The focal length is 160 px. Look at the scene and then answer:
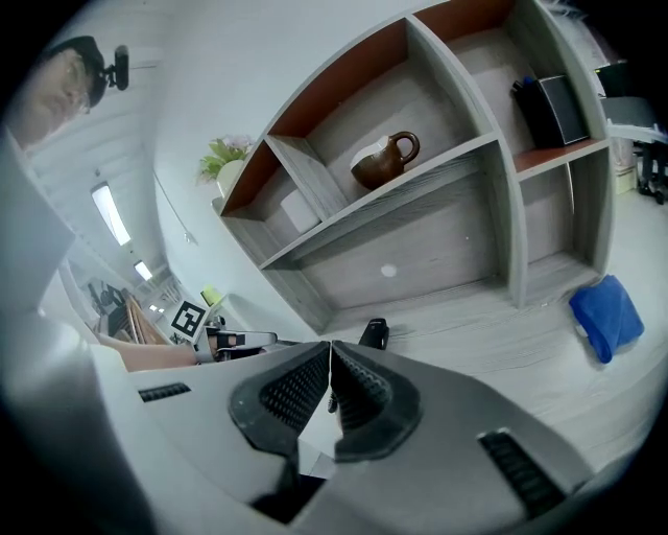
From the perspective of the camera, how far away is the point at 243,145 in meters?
0.365

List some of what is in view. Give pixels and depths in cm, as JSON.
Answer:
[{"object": "jug", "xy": [384, 156], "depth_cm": 22.5}]

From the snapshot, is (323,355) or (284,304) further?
(284,304)

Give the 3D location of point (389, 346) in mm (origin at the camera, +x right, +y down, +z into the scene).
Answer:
(142, 209, 373)

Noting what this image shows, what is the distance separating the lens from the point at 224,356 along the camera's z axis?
0.210 metres

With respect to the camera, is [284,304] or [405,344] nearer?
[405,344]

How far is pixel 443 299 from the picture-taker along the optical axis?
1.264 feet

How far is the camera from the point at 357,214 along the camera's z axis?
37.9cm

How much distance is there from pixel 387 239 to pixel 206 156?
57.0cm

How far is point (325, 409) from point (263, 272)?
1.395 feet

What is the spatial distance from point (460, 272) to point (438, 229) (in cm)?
14.1

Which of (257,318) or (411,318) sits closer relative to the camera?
(411,318)

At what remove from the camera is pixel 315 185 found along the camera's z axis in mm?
297

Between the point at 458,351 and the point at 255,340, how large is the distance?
39.5 centimetres

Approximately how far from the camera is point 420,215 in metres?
0.338

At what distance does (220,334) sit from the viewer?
218 millimetres

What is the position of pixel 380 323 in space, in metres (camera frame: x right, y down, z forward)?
(0.117, 0.148, 0.386)

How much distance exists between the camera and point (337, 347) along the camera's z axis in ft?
0.318
